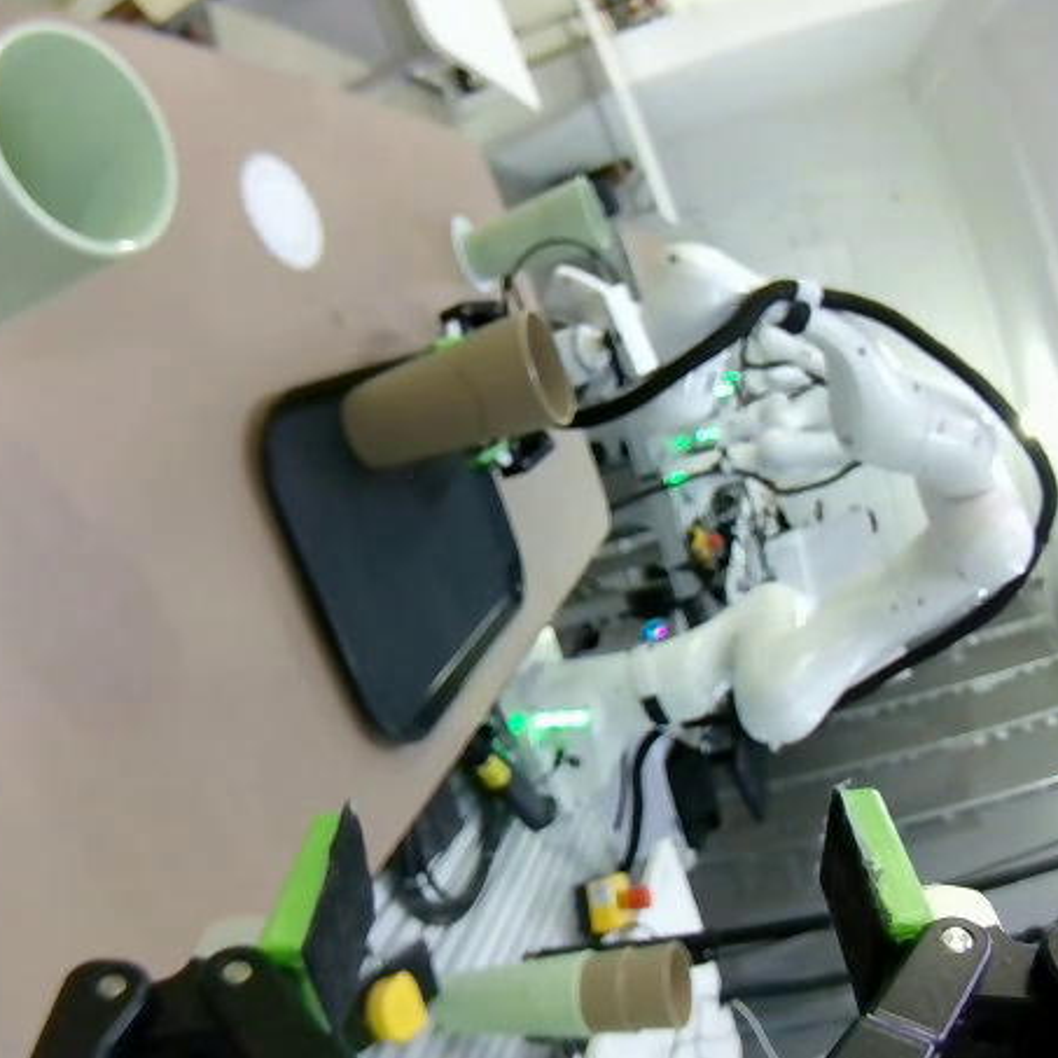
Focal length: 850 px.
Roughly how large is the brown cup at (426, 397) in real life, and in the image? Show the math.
Real span: about 17.0 cm
Edge pixels: (341, 419), (561, 364)
Apparent span = sqrt((561 - 341)^2 + (419 - 364)^2) = 227 px
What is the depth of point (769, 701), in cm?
97.1
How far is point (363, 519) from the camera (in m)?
0.62
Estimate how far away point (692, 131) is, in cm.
477.6
